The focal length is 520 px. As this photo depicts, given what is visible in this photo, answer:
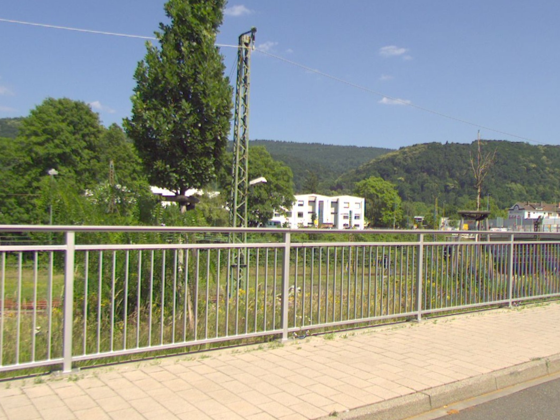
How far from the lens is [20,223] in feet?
14.9

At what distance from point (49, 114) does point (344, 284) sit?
84.0 metres

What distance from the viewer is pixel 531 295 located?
10.2 metres

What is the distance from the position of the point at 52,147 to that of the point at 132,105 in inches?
3019

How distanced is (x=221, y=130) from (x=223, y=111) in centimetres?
31

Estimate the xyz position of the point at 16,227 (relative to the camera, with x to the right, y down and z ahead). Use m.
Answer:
(-2.24, 0.14, 4.52)

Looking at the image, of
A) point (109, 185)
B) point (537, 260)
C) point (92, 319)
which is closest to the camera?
point (92, 319)

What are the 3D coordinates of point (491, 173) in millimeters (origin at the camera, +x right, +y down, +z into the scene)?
(4702, -780, 11507)

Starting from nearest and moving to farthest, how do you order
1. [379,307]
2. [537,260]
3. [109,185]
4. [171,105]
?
1. [171,105]
2. [109,185]
3. [379,307]
4. [537,260]

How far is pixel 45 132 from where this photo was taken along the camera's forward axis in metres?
80.5

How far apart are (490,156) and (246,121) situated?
13284 mm

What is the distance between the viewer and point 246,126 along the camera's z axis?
75.7ft

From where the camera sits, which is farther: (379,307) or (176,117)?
(379,307)

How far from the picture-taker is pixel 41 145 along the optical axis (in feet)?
265

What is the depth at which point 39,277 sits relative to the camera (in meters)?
4.64

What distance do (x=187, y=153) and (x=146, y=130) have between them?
2.22 feet

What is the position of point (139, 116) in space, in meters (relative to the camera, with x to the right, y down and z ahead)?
(-1.96, -1.25, 7.41)

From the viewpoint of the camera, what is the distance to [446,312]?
8.24 m

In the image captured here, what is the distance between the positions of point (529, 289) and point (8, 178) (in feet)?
260

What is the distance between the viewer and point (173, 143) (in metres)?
7.43

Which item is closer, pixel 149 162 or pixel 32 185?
pixel 149 162

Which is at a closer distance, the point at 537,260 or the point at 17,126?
the point at 537,260

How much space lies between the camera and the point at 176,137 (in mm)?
7549
